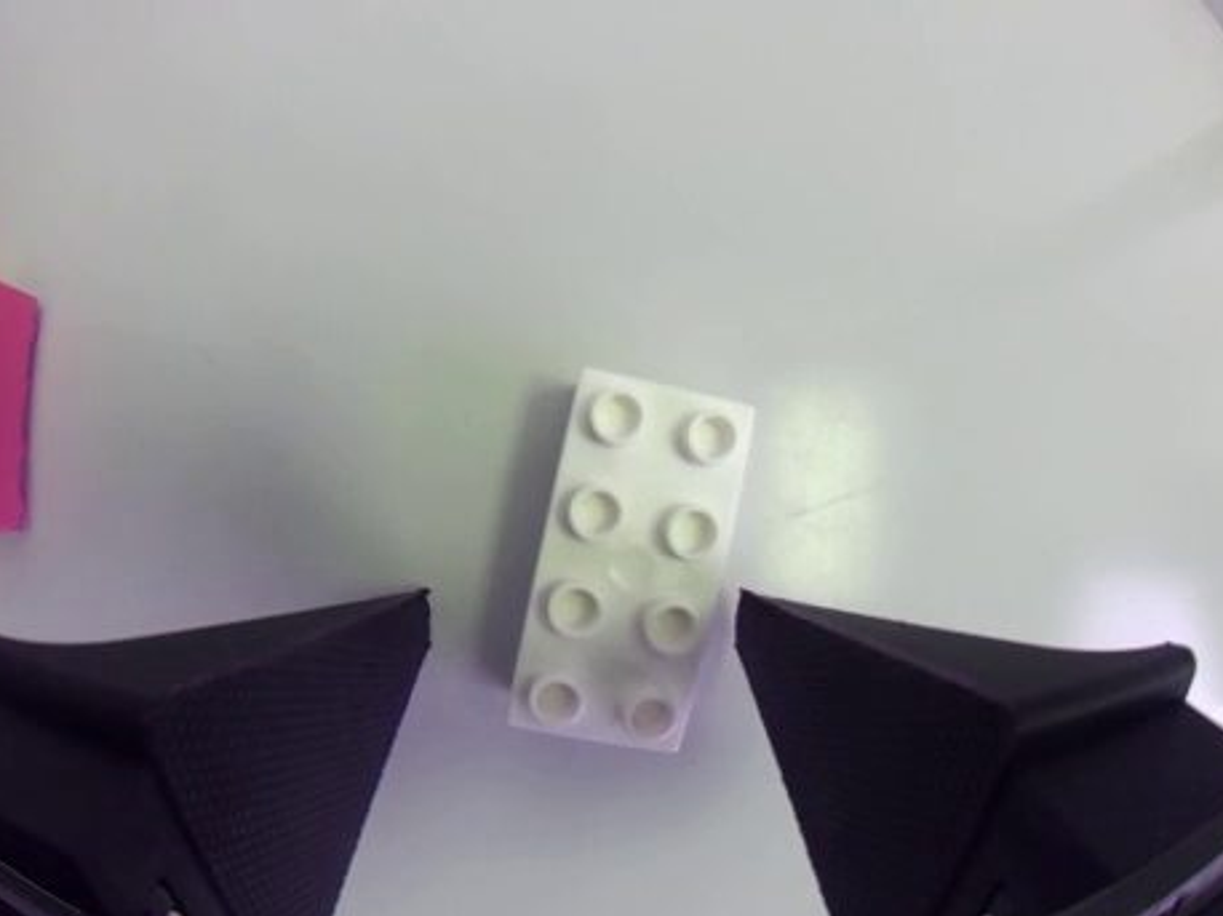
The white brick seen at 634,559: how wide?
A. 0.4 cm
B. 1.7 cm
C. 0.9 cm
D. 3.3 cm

D.

